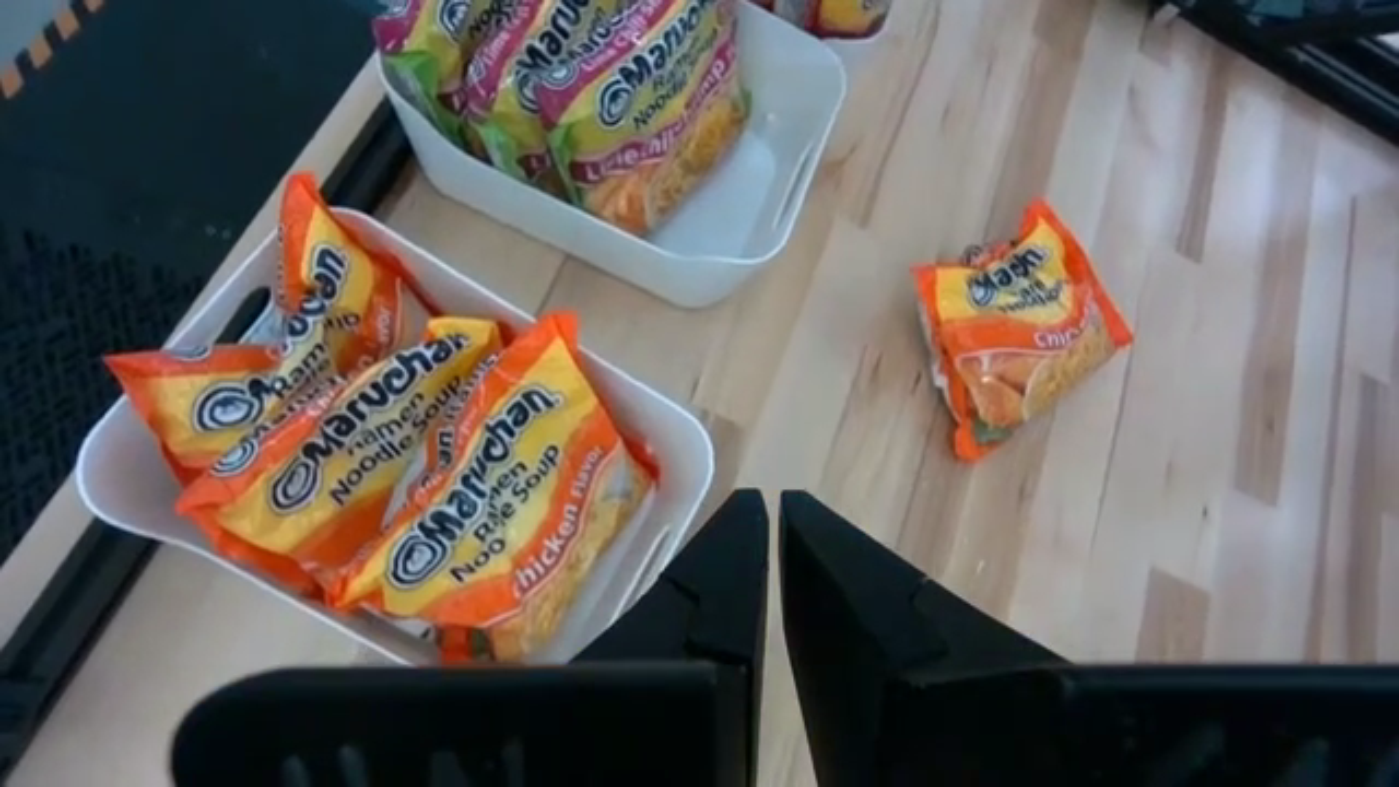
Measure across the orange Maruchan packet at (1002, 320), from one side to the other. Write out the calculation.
Actual size ≈ 9.4 cm
Opposite edges: (970, 264), (1050, 405)
Size in pixels = √((1050 - 970)² + (405 - 264)²) = 162 px
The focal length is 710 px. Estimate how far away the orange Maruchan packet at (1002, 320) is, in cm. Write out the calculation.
Distance from the camera = focal length × actual size / size in pixels = 710 × 9.4 / 162 = 41.2 cm
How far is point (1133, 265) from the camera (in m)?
0.490
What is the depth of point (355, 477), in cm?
26.4
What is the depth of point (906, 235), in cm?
44.8
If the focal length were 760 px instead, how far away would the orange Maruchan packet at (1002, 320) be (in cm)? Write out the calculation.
Distance from the camera = focal length × actual size / size in pixels = 760 × 9.4 / 162 = 44.1 cm
